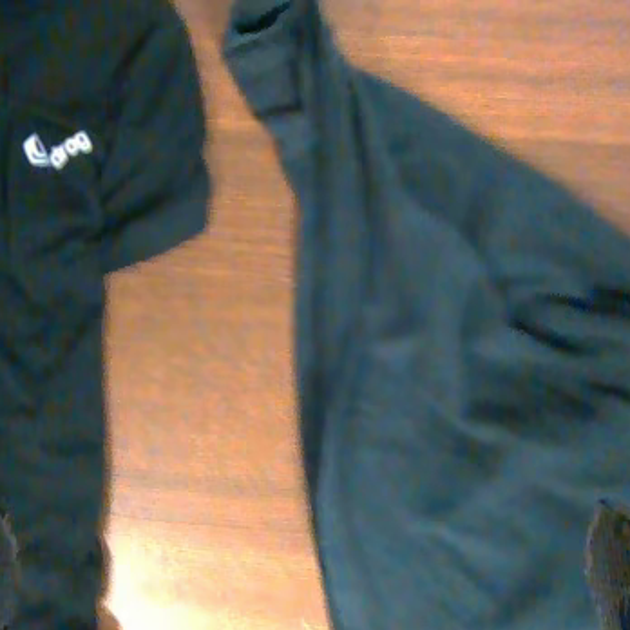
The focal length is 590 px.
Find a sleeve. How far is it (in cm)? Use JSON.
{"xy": [152, 183], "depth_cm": 37.9}
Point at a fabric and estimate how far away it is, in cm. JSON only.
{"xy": [531, 381], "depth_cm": 37.1}
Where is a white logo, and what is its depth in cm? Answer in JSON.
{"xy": [76, 145], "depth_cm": 38.0}
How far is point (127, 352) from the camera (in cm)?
39.6
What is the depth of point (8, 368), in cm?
39.7
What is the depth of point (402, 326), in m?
0.381
